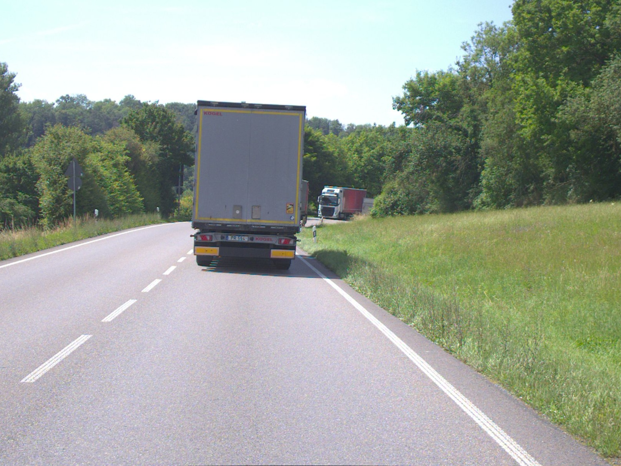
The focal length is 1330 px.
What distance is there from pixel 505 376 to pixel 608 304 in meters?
8.22

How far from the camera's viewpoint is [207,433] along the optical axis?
8723 millimetres

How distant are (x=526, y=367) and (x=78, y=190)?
55.3 m

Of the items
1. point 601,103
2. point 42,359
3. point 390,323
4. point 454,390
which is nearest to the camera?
point 454,390

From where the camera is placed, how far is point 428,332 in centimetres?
1634

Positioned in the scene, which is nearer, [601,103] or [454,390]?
[454,390]

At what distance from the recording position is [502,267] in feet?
97.4

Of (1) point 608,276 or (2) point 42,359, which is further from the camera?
(1) point 608,276

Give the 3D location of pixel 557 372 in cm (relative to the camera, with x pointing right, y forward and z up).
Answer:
(219, 1183, -123)

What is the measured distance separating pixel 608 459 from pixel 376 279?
1830cm

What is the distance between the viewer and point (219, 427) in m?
9.02

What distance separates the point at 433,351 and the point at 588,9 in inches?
2428

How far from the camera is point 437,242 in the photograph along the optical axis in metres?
41.6

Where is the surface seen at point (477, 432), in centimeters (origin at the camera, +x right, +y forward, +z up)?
(113, 905, -134)

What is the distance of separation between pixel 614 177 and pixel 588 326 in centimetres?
5982

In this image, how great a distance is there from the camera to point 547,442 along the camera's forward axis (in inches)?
344

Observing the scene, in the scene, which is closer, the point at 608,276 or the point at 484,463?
the point at 484,463

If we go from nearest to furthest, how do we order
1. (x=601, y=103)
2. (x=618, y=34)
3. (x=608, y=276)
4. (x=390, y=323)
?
(x=390, y=323)
(x=608, y=276)
(x=601, y=103)
(x=618, y=34)

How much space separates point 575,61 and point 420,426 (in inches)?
2777

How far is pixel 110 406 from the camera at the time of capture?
9965 mm

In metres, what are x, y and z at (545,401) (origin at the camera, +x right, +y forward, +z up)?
(1.84, 10.45, -1.31)

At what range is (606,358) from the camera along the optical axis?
13.6 meters

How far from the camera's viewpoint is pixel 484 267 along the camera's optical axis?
100 feet
